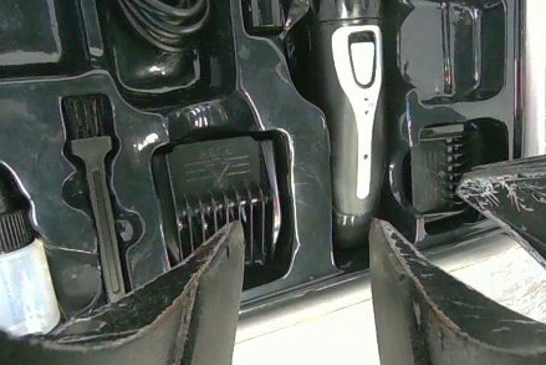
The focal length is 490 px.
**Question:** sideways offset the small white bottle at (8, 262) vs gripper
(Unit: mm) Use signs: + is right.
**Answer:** -94

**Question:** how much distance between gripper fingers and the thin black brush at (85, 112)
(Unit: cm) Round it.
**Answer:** 8

